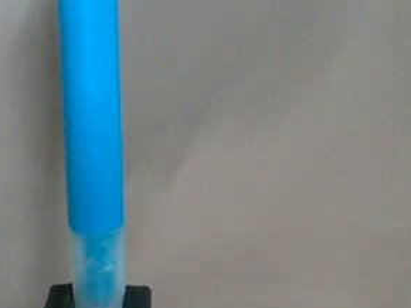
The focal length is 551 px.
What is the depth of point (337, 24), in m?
0.238
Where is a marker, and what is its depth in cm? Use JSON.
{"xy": [88, 85], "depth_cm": 12.2}
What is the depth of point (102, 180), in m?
0.128
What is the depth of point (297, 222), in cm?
24.8
